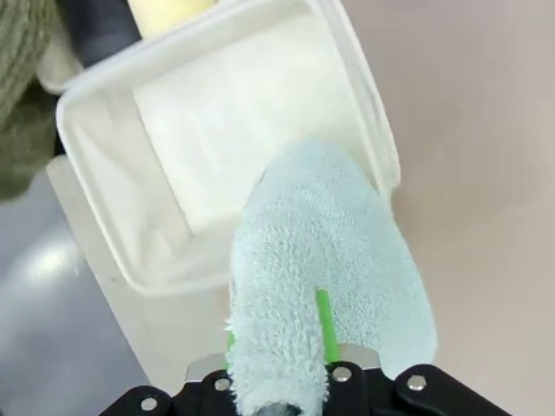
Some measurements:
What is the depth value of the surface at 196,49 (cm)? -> 45.9 centimetres
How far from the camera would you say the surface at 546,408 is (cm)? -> 57.8 centimetres
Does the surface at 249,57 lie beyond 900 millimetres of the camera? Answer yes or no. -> No
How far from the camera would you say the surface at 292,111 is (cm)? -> 51.1 centimetres
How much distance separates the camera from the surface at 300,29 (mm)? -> 475 millimetres
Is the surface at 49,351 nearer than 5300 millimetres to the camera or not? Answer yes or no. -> Yes
